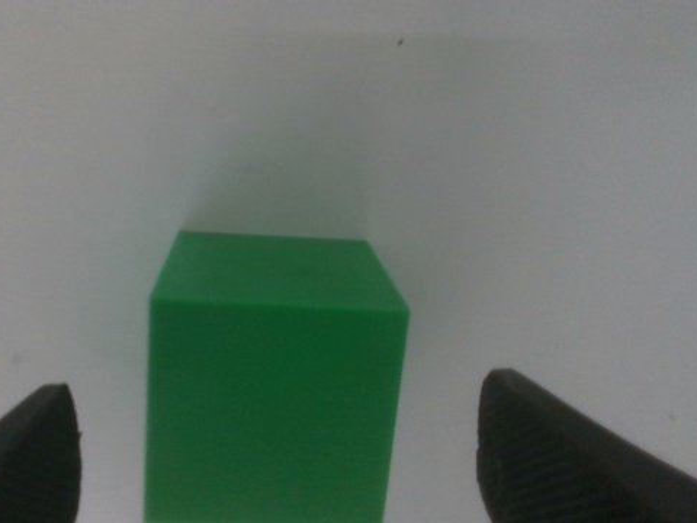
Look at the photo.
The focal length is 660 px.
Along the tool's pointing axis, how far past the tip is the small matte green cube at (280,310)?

1.5cm.

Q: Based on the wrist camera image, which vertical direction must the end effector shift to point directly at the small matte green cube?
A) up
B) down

A)

